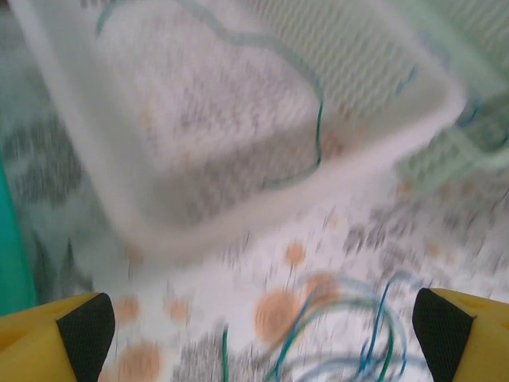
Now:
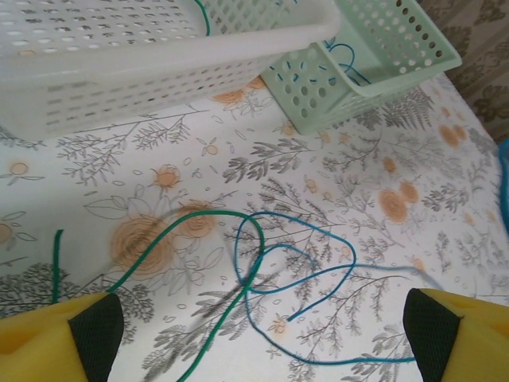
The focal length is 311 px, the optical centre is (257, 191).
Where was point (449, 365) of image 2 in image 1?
on the gripper
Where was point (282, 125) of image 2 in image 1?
[398, 184]
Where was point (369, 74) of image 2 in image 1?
[495, 107]
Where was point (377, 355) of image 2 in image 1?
out of view
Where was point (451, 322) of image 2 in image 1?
on the gripper
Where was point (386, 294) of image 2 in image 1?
out of view
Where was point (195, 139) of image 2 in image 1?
[316, 212]
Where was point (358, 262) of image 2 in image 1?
hidden
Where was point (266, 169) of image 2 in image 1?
[384, 236]
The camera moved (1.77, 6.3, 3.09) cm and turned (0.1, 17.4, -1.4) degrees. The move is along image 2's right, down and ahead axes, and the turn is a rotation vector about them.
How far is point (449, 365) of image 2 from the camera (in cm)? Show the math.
Same point in image 1: it moves with the camera, so can't triangulate
Depth ~ 7.3 cm
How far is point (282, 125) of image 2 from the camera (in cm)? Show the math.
Same point in image 1: (398, 184)
Lens distortion: small
With the camera's turn undone = (398, 184) rotated by (-0.1, -17.4, 1.4) degrees = (295, 187)
Parallax in y = 187 - 125 = 62 px
Pixels from centre = 187 - 191 = -4 px
Depth = (focal length * move down - pixels from centre * move ahead) / parallax = (311 * 6.3 - (-4) * 3.09) / 62 = (1959.3 - (-12.36)) / 62 = 1971.66 / 62 = 31.8 cm
